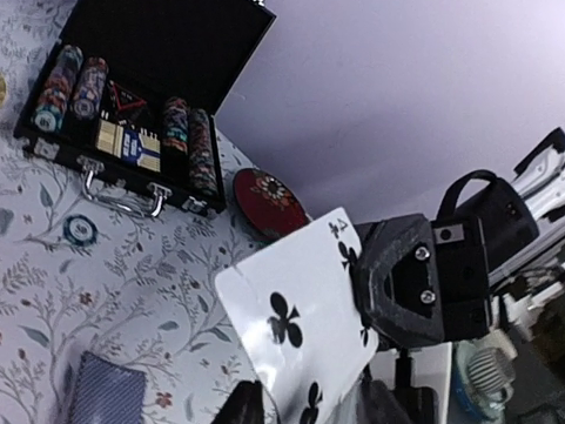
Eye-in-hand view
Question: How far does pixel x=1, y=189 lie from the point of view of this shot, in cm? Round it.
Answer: Roughly 35 cm.

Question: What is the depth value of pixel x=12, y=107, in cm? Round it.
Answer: Roughly 41 cm.

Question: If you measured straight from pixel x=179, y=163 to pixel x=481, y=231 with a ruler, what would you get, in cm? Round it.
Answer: Roughly 43 cm.

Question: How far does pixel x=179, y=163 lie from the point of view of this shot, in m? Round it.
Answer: Roughly 0.54 m.

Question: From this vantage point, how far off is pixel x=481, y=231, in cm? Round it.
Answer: Roughly 20 cm.

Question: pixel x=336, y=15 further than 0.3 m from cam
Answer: Yes.

